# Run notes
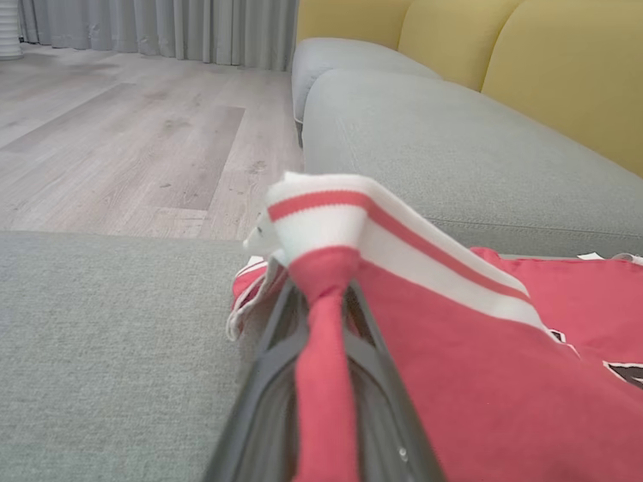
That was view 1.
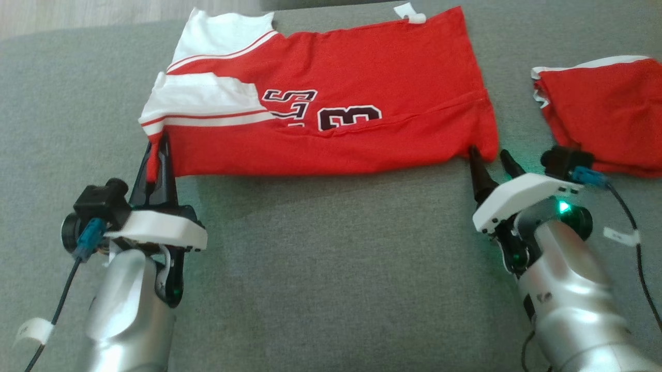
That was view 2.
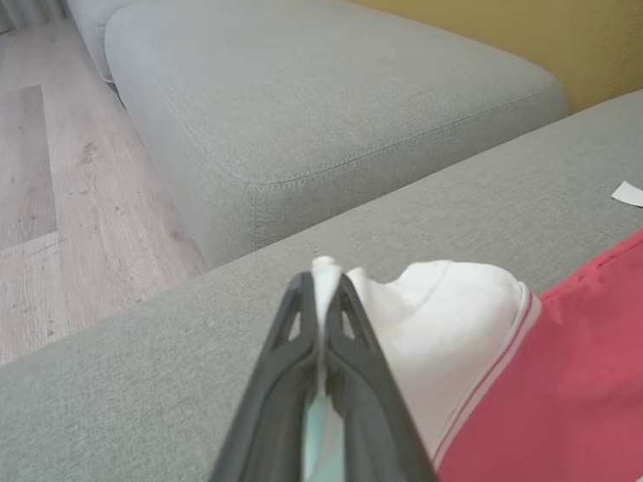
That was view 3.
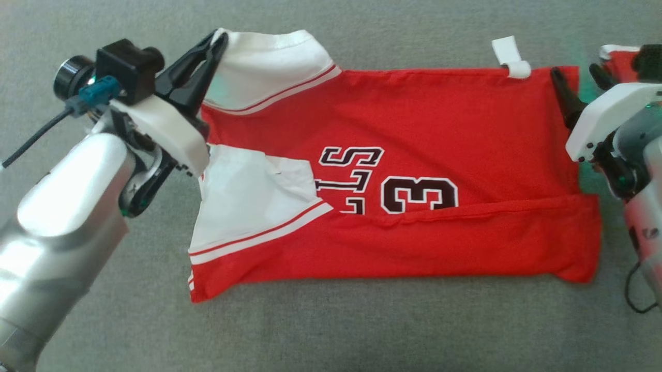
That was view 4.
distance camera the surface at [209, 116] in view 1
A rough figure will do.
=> 2.0 m
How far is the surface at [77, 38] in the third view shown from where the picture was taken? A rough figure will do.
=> 2.4 m
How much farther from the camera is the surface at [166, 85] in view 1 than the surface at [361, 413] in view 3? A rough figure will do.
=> 2.4 m
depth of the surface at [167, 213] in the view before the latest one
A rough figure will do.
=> 1.0 m
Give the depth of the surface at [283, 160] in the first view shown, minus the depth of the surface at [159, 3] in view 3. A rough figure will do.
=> 0.5 m
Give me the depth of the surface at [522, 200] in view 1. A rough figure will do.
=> 0.6 m
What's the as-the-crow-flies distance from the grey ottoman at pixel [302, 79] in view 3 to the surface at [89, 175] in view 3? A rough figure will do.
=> 0.8 m
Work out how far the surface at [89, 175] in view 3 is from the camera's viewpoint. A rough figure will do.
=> 1.2 m
